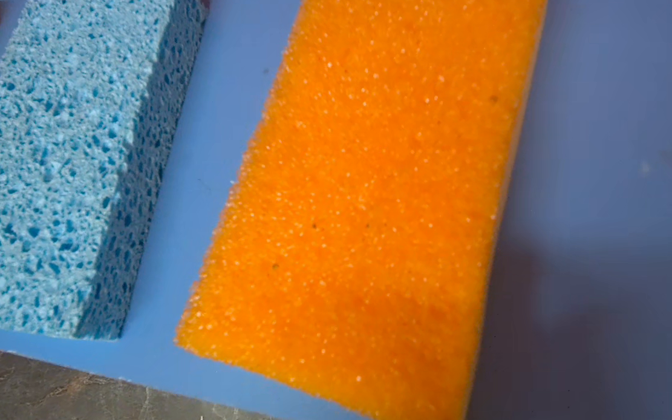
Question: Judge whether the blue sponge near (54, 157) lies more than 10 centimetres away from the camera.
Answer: yes

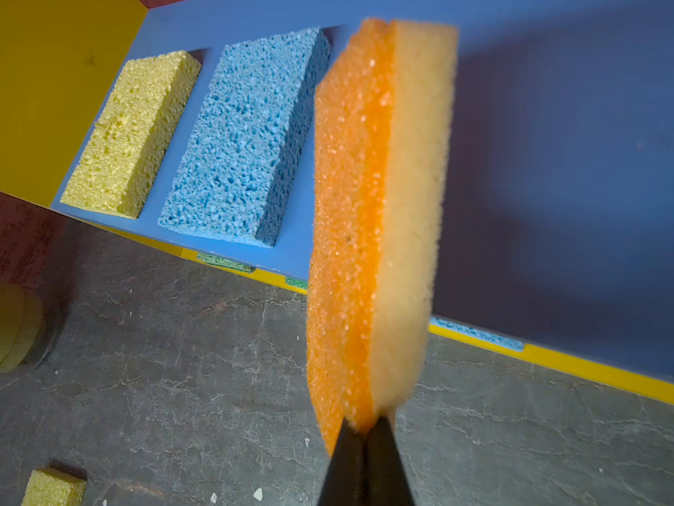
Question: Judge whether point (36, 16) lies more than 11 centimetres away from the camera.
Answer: yes

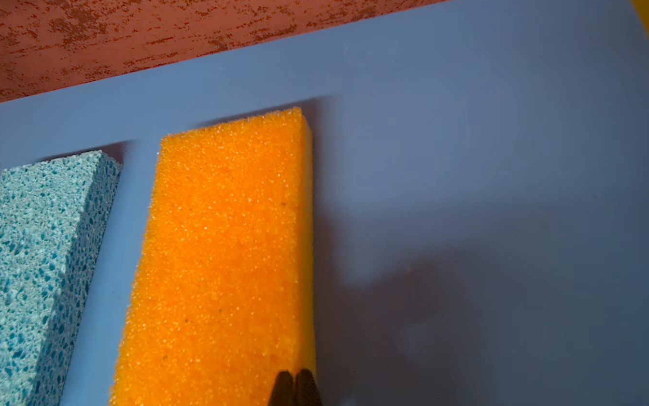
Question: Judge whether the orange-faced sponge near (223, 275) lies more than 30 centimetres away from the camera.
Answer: no

